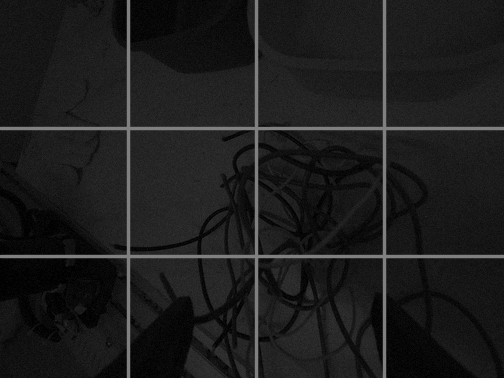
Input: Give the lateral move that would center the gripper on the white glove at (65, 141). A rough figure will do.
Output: With respect to the gripper tips, the lateral displacement of the white glove at (65, 141) is 0.31 m left.
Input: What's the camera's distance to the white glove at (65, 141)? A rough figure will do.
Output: The z-distance from the camera to the white glove at (65, 141) is 0.32 m.
